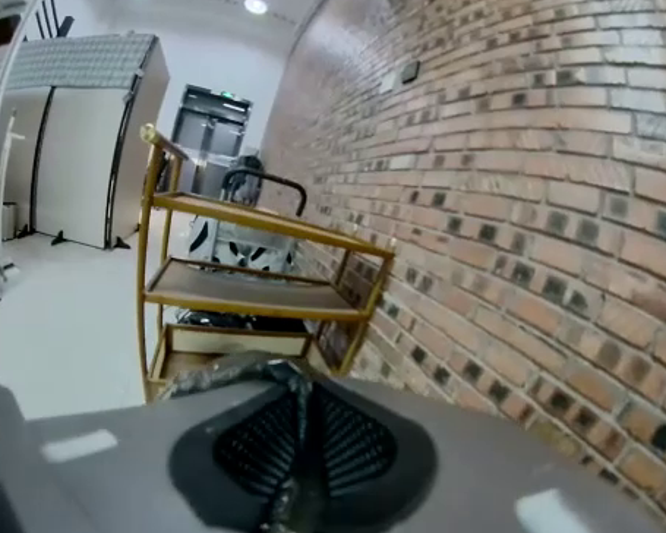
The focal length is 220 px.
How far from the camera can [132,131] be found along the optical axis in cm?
119.0

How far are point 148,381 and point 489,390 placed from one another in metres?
0.845

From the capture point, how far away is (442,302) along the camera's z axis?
1.806ft

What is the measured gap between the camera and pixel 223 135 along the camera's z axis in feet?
14.087

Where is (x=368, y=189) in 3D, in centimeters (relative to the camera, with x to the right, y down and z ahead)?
(15.2, -32.6, 91.2)

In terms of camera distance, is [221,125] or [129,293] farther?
[221,125]

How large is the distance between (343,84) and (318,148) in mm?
497

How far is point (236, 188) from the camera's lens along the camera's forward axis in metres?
3.471

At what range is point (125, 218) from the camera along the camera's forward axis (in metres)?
1.514

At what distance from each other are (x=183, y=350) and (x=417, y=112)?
1278 mm

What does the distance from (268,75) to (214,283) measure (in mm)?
5762

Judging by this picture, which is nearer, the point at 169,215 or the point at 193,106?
the point at 169,215

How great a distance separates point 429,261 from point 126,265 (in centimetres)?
189.4

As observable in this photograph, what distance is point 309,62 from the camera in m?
2.286

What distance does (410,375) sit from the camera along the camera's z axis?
0.586 metres

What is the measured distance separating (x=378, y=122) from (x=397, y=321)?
0.851 meters

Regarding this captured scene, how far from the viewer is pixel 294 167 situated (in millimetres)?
1907

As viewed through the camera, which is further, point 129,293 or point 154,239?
point 154,239

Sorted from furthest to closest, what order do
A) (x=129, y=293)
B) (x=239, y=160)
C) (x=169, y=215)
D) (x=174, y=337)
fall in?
(x=239, y=160)
(x=129, y=293)
(x=174, y=337)
(x=169, y=215)

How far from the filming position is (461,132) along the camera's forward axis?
0.540m

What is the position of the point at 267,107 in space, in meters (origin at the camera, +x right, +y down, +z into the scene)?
(-1.448, -3.693, 4.320)

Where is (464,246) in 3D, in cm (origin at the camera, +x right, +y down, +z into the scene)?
(33.1, -4.9, 51.8)

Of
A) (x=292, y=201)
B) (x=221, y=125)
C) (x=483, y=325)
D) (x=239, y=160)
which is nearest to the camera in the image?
(x=483, y=325)
